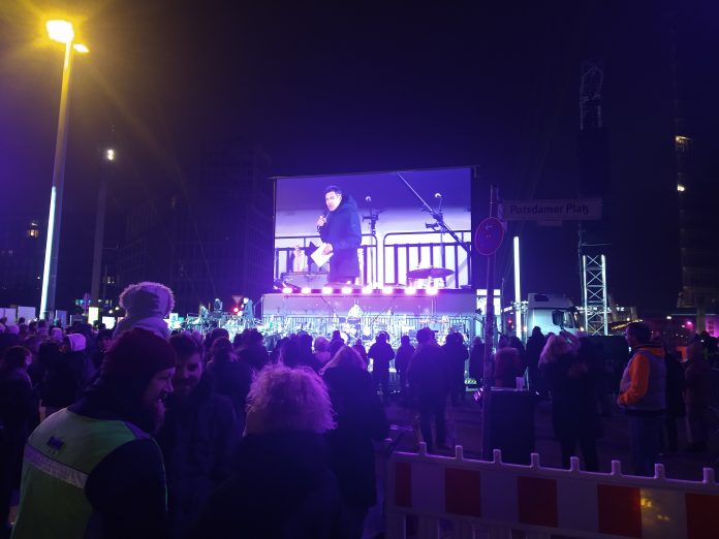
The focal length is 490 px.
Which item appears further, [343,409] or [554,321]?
[554,321]

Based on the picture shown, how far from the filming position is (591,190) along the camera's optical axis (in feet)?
48.0

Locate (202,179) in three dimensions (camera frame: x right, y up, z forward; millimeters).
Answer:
(-19845, 11462, 61750)

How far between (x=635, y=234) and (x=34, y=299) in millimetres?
75576

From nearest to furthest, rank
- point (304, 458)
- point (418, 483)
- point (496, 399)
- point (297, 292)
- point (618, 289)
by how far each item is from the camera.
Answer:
point (304, 458), point (418, 483), point (496, 399), point (297, 292), point (618, 289)

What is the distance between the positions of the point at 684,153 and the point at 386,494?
177 feet

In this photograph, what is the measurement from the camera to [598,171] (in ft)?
49.0

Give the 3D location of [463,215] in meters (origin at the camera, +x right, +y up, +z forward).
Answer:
(5.19, 2.71, 24.34)

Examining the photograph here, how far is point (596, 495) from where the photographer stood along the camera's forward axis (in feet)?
10.0

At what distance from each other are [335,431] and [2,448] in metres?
3.31

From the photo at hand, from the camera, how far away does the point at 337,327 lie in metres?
18.3

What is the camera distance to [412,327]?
58.3 feet

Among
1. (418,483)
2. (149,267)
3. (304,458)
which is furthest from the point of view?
(149,267)

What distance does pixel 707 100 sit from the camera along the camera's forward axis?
4566 centimetres

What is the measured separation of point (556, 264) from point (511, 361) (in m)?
27.7

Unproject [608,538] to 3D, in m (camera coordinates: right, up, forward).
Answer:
(1.55, -1.67, 3.02)

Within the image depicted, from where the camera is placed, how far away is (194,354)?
3.78 meters

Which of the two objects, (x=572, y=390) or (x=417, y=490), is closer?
(x=417, y=490)

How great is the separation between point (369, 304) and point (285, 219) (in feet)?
26.5

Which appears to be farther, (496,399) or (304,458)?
(496,399)

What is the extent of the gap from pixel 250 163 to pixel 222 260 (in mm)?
12601

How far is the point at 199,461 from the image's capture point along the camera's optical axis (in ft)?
10.7

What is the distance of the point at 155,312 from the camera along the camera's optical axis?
468cm
